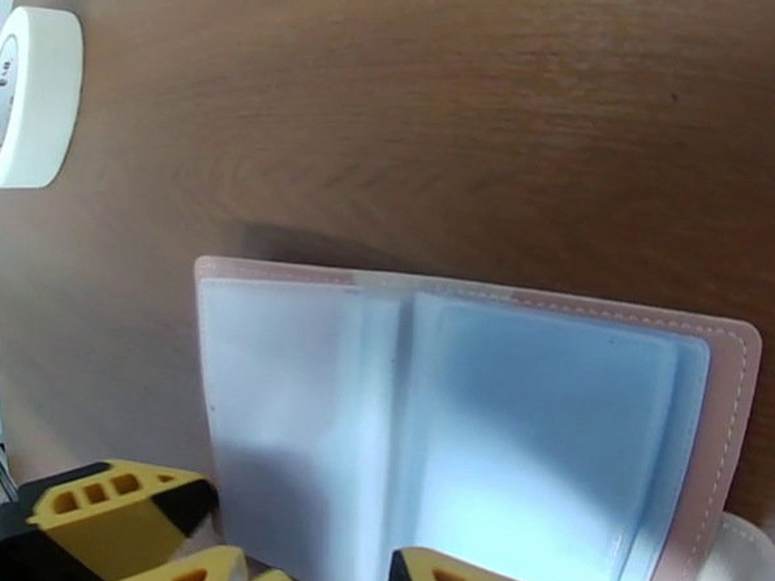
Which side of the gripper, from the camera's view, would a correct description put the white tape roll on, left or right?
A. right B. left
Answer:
B
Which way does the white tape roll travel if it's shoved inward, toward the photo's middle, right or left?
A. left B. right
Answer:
B
